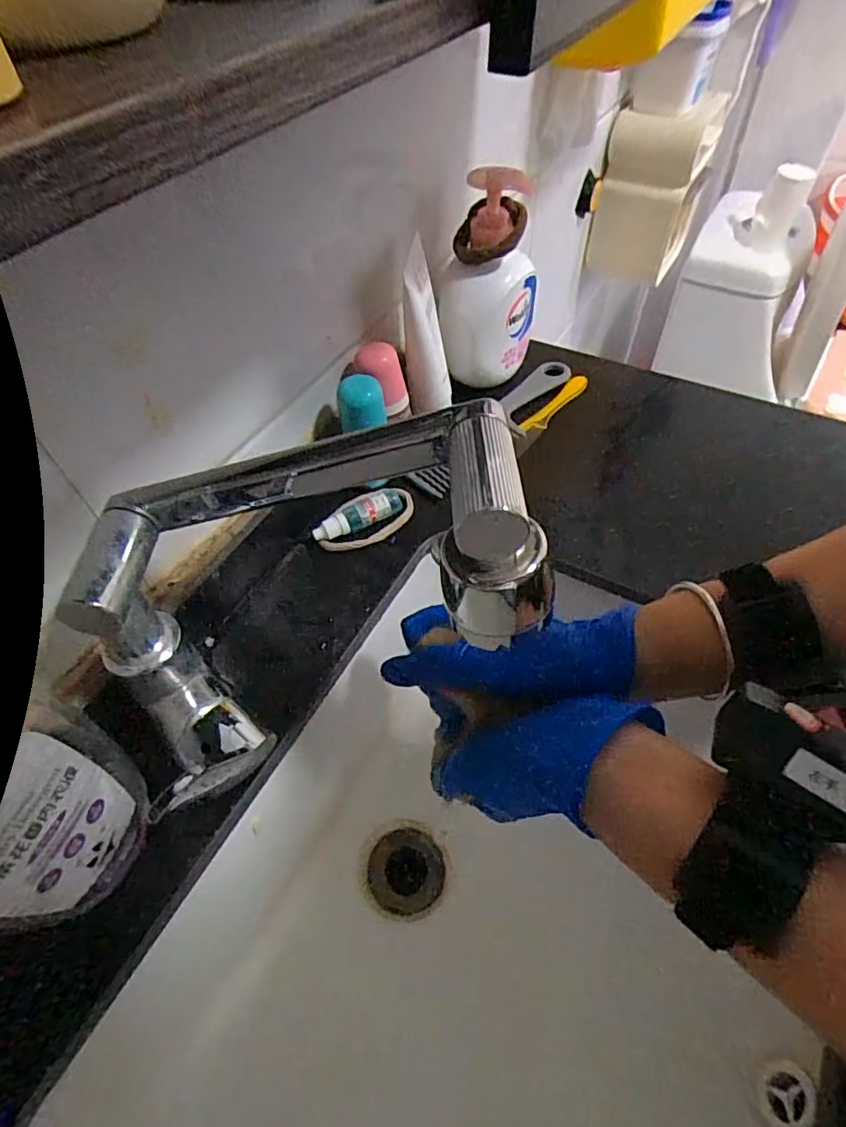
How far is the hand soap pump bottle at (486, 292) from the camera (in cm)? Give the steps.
Edge pixels: (486, 166), (486, 390)
True span ≈ 19.3 cm
Span in the image = 390 - 166 = 224 px
Focal length ≈ 560 px
Distance = focal length * true span / span in the image = 560 * 19.3 / 224 = 48.2 cm
